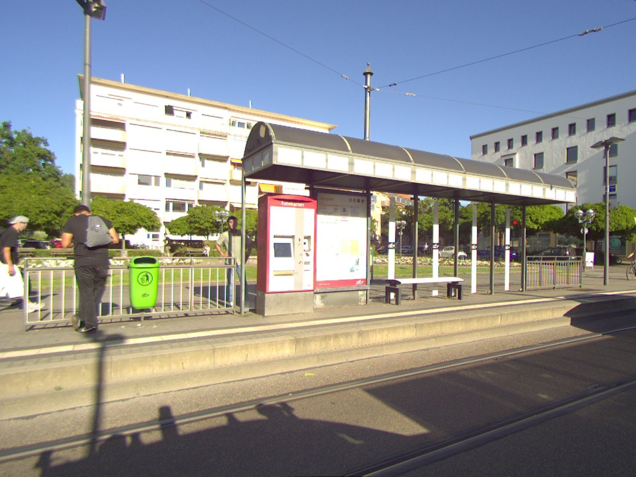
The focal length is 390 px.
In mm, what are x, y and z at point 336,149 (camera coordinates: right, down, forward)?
(288, -1317, 6010)

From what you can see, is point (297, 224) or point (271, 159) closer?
point (271, 159)

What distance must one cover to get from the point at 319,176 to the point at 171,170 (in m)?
44.5

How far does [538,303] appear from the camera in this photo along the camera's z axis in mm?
7539

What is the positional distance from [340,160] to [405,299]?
3519mm

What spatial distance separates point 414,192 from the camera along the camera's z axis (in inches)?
336

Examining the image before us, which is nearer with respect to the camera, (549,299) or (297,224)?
(297,224)

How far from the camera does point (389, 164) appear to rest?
6523 mm

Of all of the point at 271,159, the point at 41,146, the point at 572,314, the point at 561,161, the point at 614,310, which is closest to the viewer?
the point at 271,159

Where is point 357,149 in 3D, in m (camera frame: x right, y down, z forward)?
(0.63, -1.36, 6.23)

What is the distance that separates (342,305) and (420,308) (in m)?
1.45

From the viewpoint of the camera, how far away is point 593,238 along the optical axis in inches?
1470

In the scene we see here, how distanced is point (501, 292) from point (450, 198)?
2554 mm

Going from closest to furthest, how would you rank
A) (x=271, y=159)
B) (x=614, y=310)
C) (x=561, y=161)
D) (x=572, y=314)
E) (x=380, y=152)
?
(x=271, y=159) → (x=380, y=152) → (x=572, y=314) → (x=614, y=310) → (x=561, y=161)

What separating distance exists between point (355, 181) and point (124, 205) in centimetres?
2764

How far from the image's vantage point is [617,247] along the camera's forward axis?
140 feet

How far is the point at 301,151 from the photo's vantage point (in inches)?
225

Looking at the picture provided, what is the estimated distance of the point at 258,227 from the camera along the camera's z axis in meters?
6.66

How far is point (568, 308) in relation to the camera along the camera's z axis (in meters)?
7.89

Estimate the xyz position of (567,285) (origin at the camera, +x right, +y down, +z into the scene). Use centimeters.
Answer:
(739, 134, 1132)

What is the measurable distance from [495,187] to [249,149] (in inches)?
199

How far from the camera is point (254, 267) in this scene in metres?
6.62

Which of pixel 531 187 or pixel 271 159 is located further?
pixel 531 187
